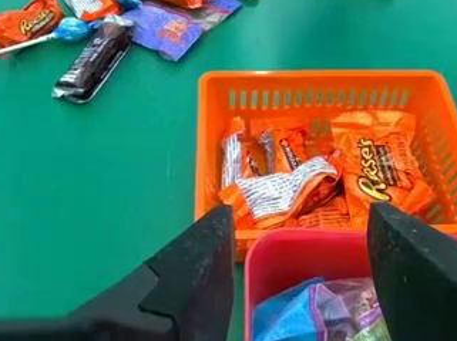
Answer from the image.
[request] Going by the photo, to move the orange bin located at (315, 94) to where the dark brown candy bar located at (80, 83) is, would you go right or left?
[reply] left
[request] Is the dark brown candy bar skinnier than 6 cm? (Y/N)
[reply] Y
